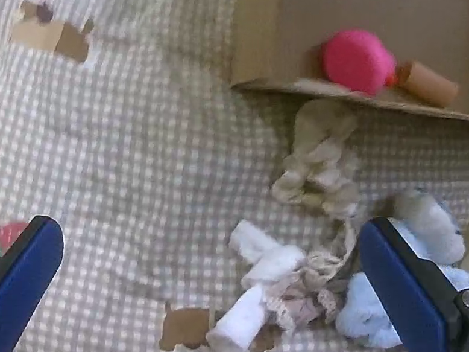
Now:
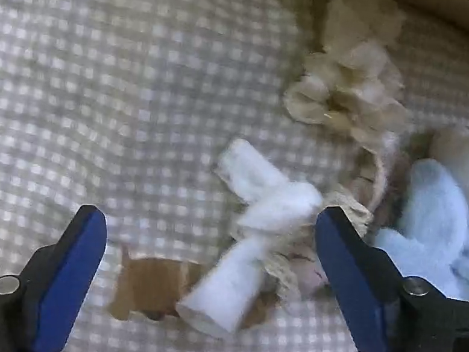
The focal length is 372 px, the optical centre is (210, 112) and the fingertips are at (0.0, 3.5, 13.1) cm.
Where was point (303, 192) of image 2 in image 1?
[291, 252]
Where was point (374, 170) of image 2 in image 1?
[345, 231]
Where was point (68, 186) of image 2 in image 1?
[125, 261]
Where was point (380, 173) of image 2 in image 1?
[349, 233]
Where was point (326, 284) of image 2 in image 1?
[318, 316]
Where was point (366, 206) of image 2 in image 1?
[341, 258]
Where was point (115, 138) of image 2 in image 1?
[157, 226]
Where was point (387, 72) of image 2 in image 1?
[345, 160]
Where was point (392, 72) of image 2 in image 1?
[350, 159]
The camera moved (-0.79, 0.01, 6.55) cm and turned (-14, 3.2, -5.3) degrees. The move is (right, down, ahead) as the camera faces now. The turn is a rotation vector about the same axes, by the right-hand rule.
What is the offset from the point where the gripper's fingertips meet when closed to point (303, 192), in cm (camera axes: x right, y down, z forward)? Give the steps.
In image 1: (291, 252)
Lens distortion: noticeable, but triangulation still works here
With the camera's turn undone = (291, 252) rotated by (14, -3.2, 5.3) degrees = (257, 160)
Shift in x = 257 - 303 = -46 px
Pixels from centre = 257 - 210 = 47 px
Depth = (focal length * move right - pixels from centre * move ahead) / shift = (372 * (-0.79) - 47 * 6.55) / (-46) = (-293.88 - 307.85) / (-46) = -601.73 / (-46) = 13.1 cm
Right of the camera = (x - centre x) * depth / focal length = (303 - 210) * 13.1 / 372 = 3.3 cm
Down from the camera = (y - centre y) * depth / focal length = (192 - 112) * 13.1 / 372 = 2.8 cm
From the fingertips = (right, down, depth) - fingertips = (3.3, 2.8, 13.1) - (0.0, 3.5, 13.1) = (3.3, -0.7, 0.0) cm
Between the fingers? maybe
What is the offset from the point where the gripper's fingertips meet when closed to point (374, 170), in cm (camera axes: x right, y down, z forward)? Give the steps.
In image 1: (345, 231)
Lens distortion: noticeable, but triangulation still works here
With the camera's turn undone = (345, 231) rotated by (14, -3.2, 5.3) degrees = (309, 145)
Shift in x = 309 - 374 = -65 px
Pixels from centre = 309 - 210 = 99 px
Depth = (focal length * move right - pixels from centre * move ahead) / shift = (372 * (-0.79) - 99 * 6.55) / (-65) = (-293.88 - 648.45) / (-65) = -942.33 / (-65) = 14.5 cm
Right of the camera: about 6.9 cm
Down from the camera: about 2.4 cm
From the fingertips = (right, down, depth) - fingertips = (6.9, 2.4, 14.5) - (0.0, 3.5, 13.1) = (6.9, -1.1, 1.4) cm
Between the fingers? no
